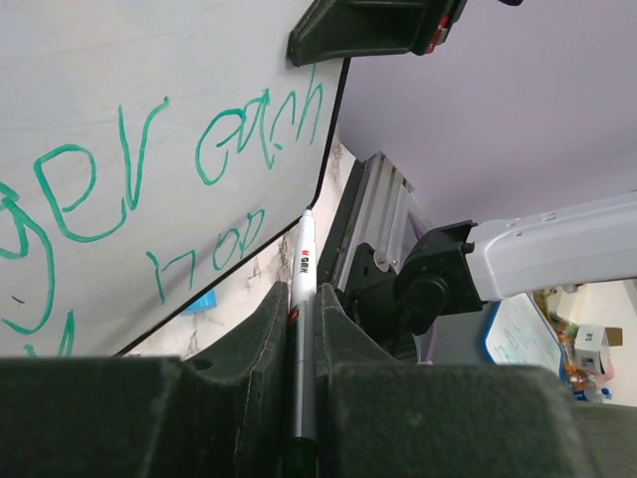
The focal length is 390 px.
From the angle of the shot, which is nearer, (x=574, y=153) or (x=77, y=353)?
(x=77, y=353)

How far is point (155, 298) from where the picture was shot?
209 mm

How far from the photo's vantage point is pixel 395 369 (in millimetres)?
33

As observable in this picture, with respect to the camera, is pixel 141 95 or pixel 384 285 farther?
pixel 384 285

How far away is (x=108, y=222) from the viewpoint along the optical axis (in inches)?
6.06

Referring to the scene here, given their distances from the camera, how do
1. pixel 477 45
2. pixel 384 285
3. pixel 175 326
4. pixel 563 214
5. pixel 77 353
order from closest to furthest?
1. pixel 77 353
2. pixel 175 326
3. pixel 563 214
4. pixel 384 285
5. pixel 477 45

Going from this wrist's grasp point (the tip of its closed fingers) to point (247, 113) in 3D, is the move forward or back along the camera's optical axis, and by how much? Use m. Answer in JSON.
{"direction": "forward", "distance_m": 0.032}

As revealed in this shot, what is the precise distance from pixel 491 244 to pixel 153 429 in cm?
32.4

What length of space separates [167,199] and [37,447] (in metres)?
0.155

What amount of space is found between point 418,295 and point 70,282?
0.264 metres

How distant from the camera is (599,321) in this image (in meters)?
2.269

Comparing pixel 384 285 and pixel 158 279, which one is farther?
pixel 384 285

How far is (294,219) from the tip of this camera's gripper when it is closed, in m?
0.145

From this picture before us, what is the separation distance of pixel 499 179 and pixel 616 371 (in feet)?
6.945

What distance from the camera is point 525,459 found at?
0.096 feet

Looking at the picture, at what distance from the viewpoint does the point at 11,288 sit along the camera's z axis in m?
0.137

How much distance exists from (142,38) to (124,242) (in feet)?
0.274

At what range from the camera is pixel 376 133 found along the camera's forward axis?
62.0cm

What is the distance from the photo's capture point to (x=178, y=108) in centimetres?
14.9

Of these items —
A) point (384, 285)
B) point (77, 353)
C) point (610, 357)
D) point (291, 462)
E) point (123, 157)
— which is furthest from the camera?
point (610, 357)

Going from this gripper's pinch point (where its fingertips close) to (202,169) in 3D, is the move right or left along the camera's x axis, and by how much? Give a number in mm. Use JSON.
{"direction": "left", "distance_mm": 48}

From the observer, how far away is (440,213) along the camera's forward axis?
69.6 cm

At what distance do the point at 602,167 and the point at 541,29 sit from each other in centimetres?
22.8

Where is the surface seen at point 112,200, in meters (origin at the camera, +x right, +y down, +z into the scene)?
(-0.081, -0.017, 0.150)

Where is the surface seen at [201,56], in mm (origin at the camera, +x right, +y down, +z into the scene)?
(-44, -69, 143)

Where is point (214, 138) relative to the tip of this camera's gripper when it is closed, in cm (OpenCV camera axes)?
(-4.1, -6.5, 2.4)

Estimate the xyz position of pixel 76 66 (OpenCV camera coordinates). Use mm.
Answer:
(-71, -52, 112)
